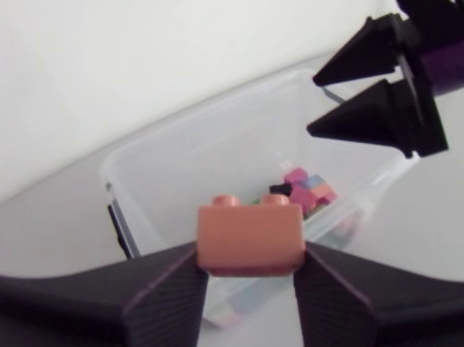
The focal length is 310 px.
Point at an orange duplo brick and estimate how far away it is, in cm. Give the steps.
Position in the image: (249, 234)
Endpoints: (197, 236), (302, 236)
Apparent size = 302 - 197 = 105 px
Real size ≈ 3.2 cm
Distance = focal length · real size / apparent size = 310 · 3.2 / 105 = 9.4 cm
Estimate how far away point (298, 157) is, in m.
0.470
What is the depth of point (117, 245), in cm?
42.6
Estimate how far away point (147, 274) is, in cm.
6.2
